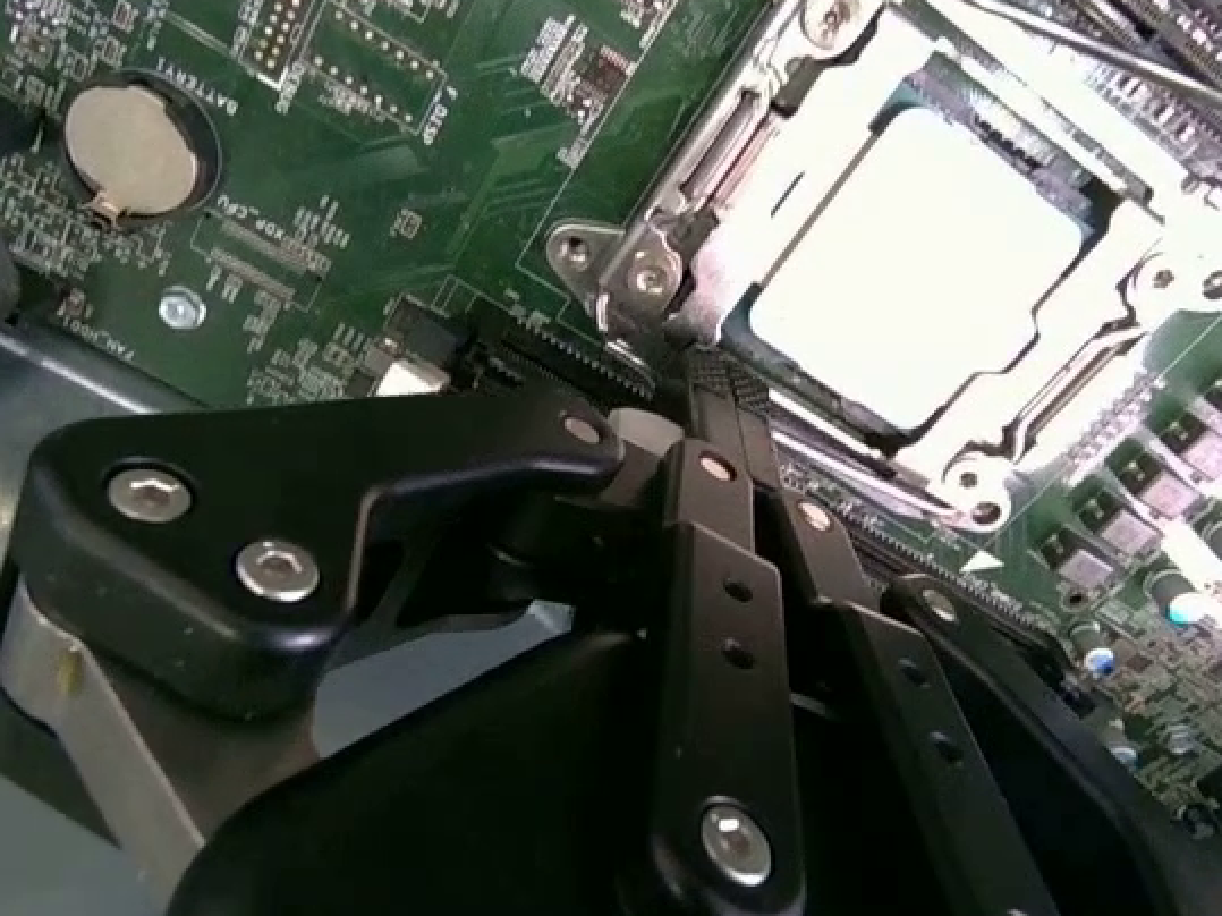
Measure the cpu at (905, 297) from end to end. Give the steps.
Real size ≈ 4.3 cm
Opposite edges: (832, 389), (1010, 168)
Size in pixels = √((1010 − 832)² + (389 − 168)²) = 284 px
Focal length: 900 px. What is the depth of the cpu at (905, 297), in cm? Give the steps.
Depth = focal length × real size ÷ size in pixels = 900 × 4.3 ÷ 284 = 13.6 cm
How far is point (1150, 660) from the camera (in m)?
0.194
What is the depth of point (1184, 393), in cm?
16.2
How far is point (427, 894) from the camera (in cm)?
5.8
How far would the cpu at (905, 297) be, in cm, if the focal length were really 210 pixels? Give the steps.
Depth = focal length × real size ÷ size in pixels = 210 × 4.3 ÷ 284 = 3.2 cm
